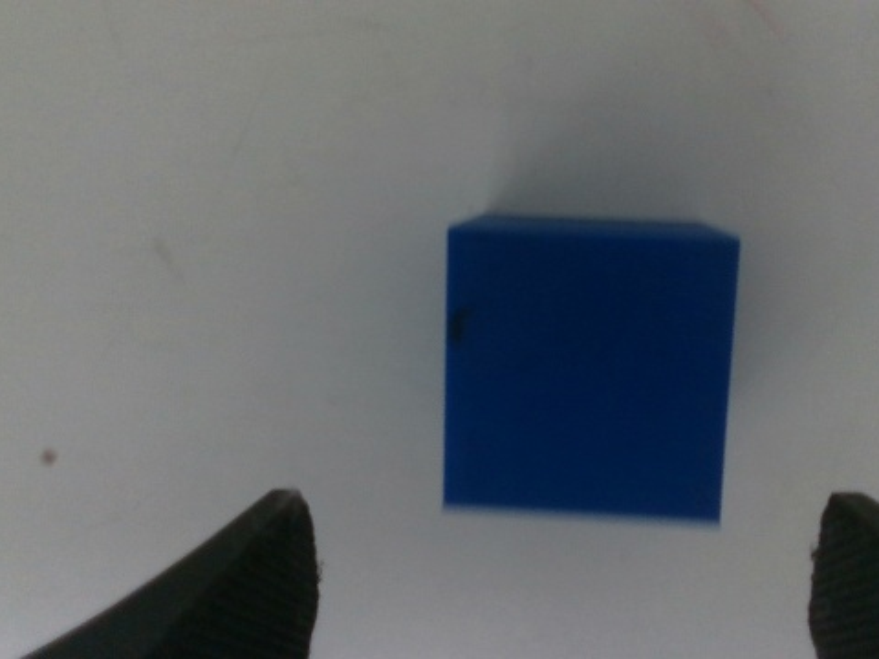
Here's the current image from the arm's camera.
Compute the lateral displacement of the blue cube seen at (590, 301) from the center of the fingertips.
0.006 m to the right.

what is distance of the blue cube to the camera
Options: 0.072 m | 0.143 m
0.143 m

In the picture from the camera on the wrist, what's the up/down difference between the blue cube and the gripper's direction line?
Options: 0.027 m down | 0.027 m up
0.027 m up

